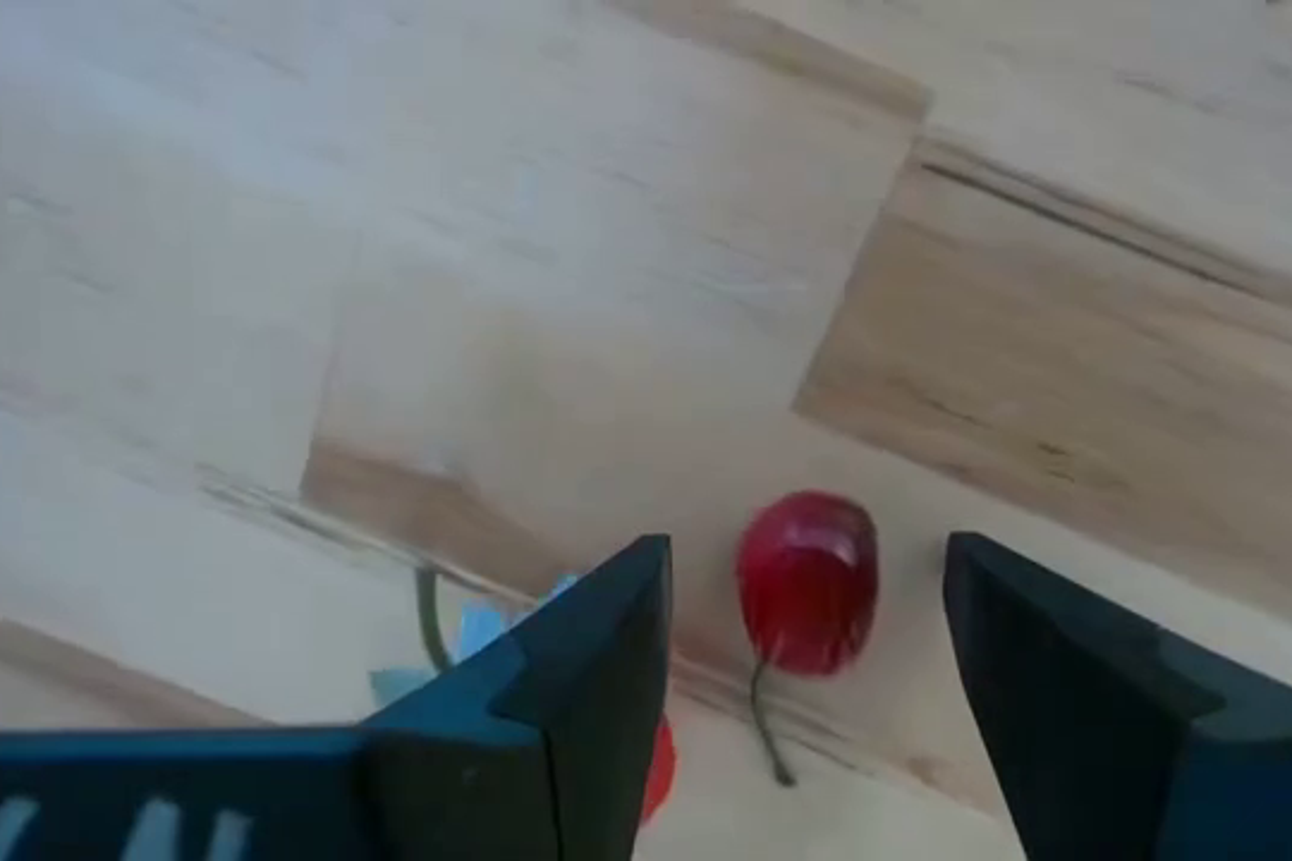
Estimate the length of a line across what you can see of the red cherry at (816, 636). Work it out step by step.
True size ≈ 1.5 cm
Edge pixels: (755, 642), (870, 632)
Size in the image = √((870 − 755)² + (642 − 632)²) = 115 px
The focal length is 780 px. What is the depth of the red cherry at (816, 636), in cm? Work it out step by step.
Distance = focal length × true size ÷ size in the image = 780 × 1.5 ÷ 115 = 10.2 cm
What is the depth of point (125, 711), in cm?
12.5
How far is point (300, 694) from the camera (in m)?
0.124
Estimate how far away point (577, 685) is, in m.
0.065
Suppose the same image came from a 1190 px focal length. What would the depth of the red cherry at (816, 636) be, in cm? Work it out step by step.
Distance = focal length × true size ÷ size in the image = 1190 × 1.5 ÷ 115 = 15.5 cm
